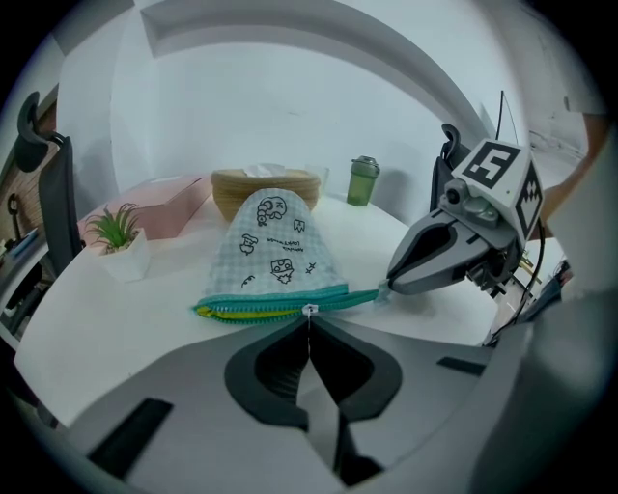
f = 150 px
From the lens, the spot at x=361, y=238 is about 10.5 inches away.
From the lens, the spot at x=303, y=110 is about 16.6 inches away.
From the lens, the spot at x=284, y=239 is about 7.1 inches away.
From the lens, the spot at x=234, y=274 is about 5.2 inches away.
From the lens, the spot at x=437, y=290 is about 6.8 inches away.
